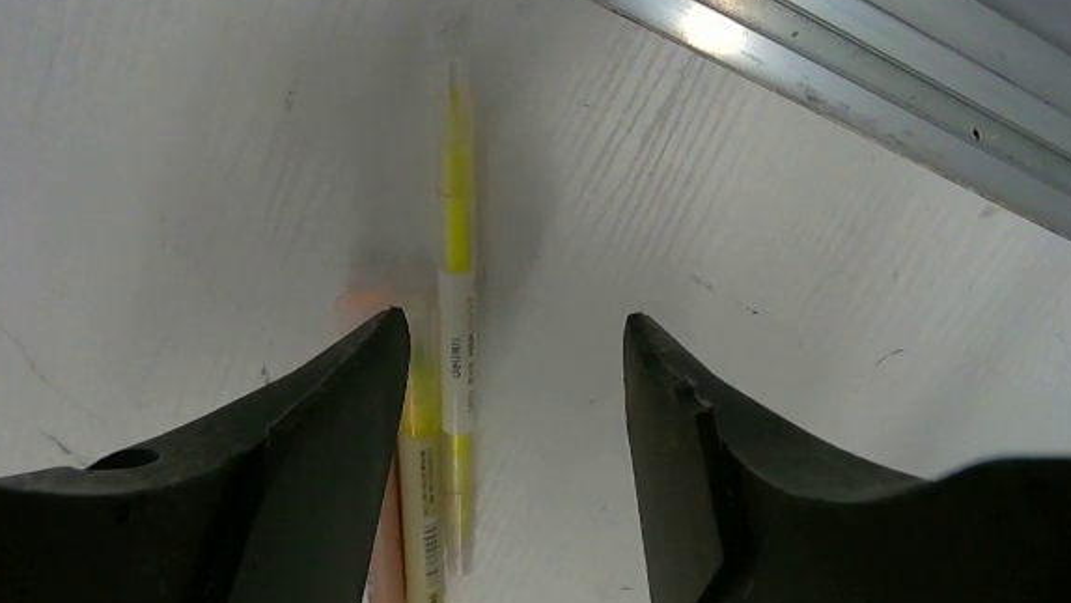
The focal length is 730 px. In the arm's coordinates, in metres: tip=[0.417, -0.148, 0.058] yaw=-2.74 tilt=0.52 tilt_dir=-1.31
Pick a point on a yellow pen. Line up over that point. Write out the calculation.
Yellow pen: pixel (456, 174)
Going straight down, the gripper lands at: (508, 255)
Gap right in the image ≈ -0.012 m
Gap up in the image ≈ 0.023 m
Image right, in the arm's axes = (cos(yaw), sin(yaw)) = (cos(-2.74), sin(-2.74)) = (-0.920, -0.391)
Image up, in the arm's axes = (-sin(yaw), cos(yaw)) = (0.391, -0.920)
Move = gap right · image right + gap up · image up = -0.012 · (-0.920, -0.391) + 0.023 · (0.391, -0.920) = (0.020, -0.016) m
Target = tip + move = (0.417, -0.148) + (0.020, -0.016) = (0.437, -0.164) m
Length of the move = √(0.020² + (-0.016)²) = 0.026 m
Lined up before the move (within 0.02 m)? 0.026 ≥ 0.02, so no
